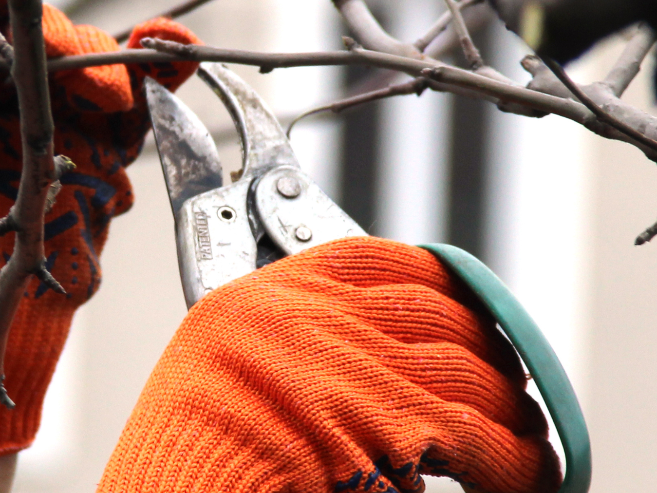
Can I get the width of the pruning shears?
Approx. 2.6 inches.
Tell me if the curved cutting blade located at (181, 147) is wider than 0.34 inches.
Yes.
The length of the pruning shears is what?
Approx. 8.2 inches.
